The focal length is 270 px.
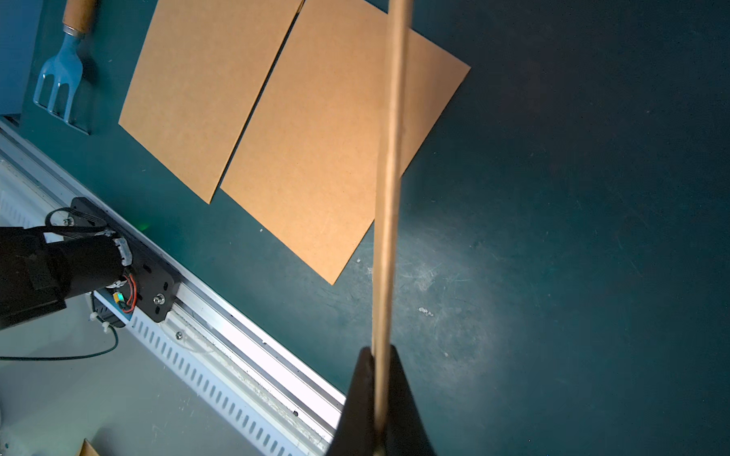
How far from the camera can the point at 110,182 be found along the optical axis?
37.8cm

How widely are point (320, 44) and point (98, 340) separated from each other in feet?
1.647

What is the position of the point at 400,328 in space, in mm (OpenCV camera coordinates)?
(36, 92, 278)

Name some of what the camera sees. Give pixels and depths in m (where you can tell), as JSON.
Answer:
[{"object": "blue hand rake", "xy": [60, 80], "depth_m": 0.350}, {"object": "thin strip", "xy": [393, 151]}]

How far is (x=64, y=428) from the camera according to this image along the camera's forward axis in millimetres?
473

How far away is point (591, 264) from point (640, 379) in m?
0.094

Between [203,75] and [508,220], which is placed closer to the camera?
[508,220]

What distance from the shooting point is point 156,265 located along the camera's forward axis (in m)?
0.356

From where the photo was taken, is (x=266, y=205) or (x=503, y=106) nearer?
(x=503, y=106)

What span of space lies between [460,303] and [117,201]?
453mm

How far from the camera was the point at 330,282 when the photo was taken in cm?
29.4

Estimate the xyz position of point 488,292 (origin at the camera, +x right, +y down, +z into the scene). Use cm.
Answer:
(11.3, 5.4, 24.8)

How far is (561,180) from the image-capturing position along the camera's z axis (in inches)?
8.61

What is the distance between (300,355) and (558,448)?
0.851ft

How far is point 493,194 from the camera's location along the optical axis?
0.236 metres

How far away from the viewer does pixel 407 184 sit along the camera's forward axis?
25.7cm

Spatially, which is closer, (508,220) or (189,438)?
(508,220)

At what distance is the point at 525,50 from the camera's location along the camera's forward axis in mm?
213
